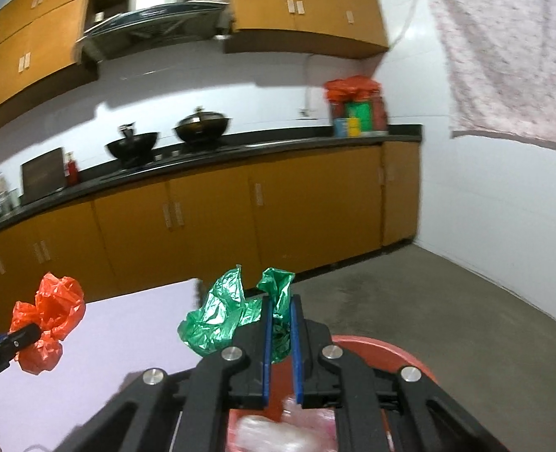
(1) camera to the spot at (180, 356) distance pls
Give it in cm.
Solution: Estimated at 34.8 cm.
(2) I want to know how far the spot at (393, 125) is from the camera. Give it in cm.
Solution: 163.9 cm.
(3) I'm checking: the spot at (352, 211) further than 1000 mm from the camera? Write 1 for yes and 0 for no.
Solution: 1
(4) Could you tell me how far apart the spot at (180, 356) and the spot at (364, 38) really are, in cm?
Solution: Around 194.0 cm, point to point.
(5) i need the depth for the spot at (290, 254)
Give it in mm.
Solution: About 1354 mm.
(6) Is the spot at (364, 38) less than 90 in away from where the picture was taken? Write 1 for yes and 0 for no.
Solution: 1
